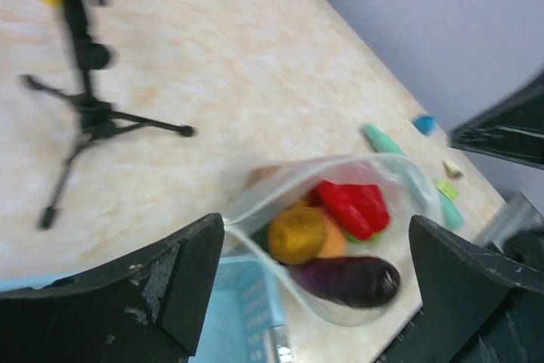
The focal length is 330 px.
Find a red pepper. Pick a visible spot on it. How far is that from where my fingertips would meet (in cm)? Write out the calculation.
Where the fingertips would meet: at (313, 224), depth ~ 14.9 cm
Red pepper: at (354, 204), depth ~ 36.0 cm
Ahead = object depth - fingertip depth = 36.0 - 14.9 = 21.1 cm
Right of the fingertips ~ 4.5 cm
Down from the fingertips ~ 0.6 cm
Distance = sqrt(ahead**2 + right**2 + down**2) = sqrt(21.1**2 + 4.5**2 + 0.6**2) = 21.6 cm
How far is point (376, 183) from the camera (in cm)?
36.9
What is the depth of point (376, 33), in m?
0.82
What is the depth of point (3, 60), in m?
0.39
